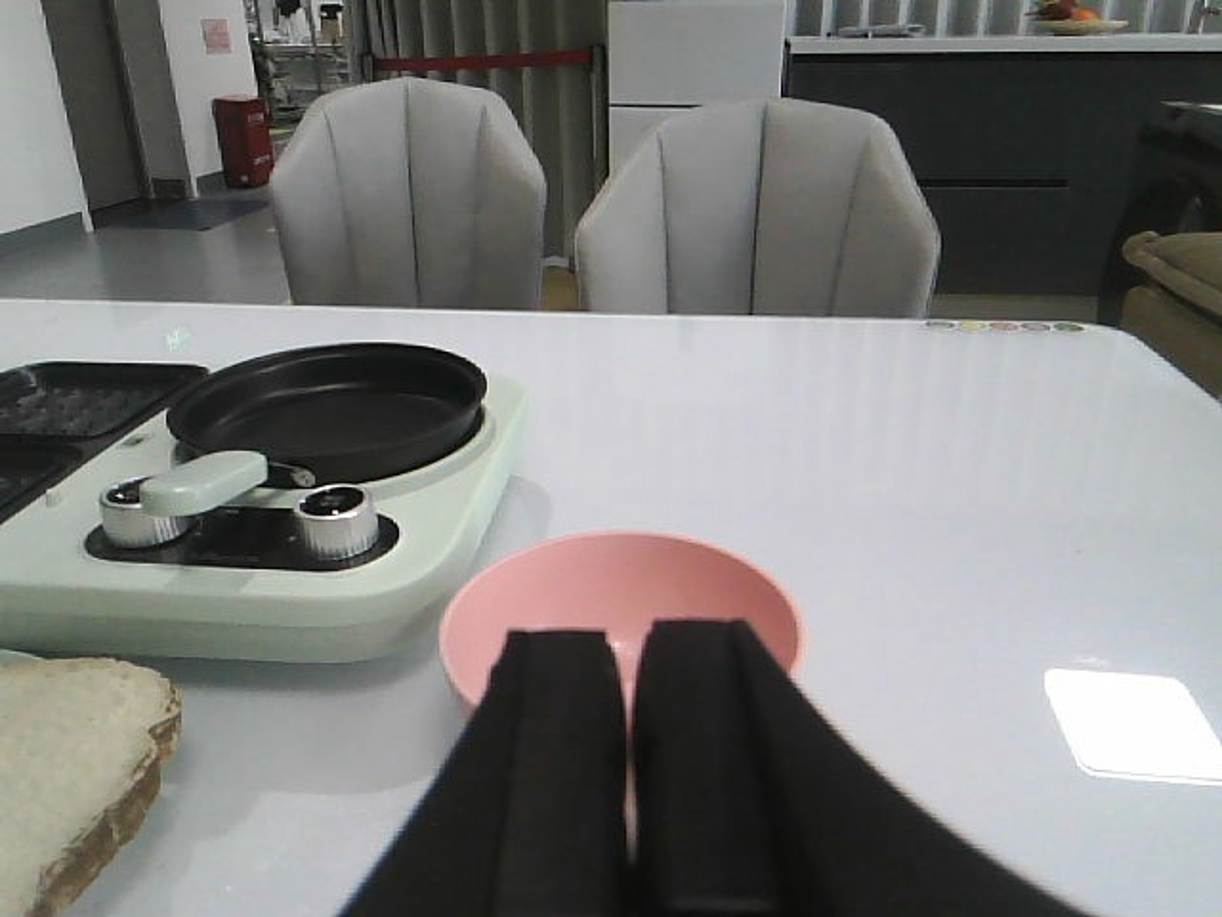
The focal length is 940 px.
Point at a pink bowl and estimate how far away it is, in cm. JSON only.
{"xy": [600, 581], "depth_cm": 40.0}
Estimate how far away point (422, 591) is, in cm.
37.9
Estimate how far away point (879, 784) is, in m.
0.078
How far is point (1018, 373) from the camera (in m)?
0.739
